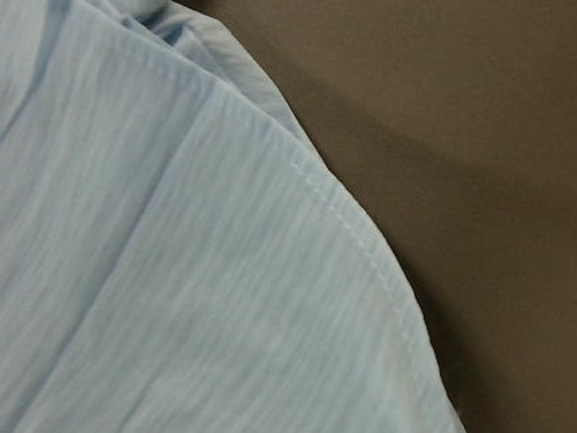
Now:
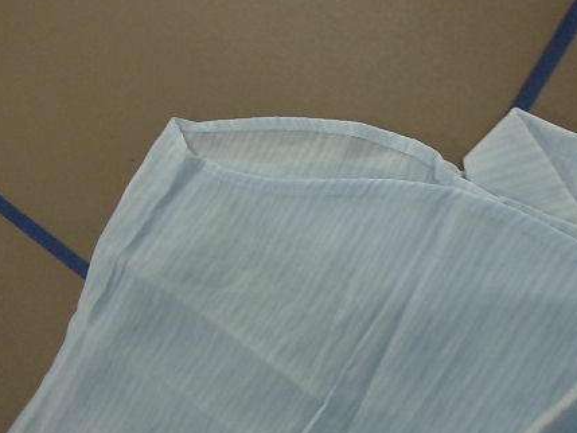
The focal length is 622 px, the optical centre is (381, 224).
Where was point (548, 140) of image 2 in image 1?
out of view
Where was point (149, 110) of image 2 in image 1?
out of view
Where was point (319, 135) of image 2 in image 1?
out of view
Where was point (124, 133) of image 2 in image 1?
out of view
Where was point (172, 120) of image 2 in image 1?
out of view
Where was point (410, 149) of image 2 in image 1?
out of view
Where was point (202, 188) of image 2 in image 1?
out of view
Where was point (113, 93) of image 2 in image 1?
out of view
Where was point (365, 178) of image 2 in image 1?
out of view
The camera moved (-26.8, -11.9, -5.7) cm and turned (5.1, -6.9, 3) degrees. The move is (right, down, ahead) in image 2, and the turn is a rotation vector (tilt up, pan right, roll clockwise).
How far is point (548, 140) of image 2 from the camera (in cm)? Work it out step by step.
Same point in image 1: out of view, so can't triangulate
Estimated depth ~ 31.2 cm
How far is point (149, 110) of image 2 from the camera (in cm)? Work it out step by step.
Same point in image 1: out of view, so can't triangulate
Estimated depth ~ 37.9 cm
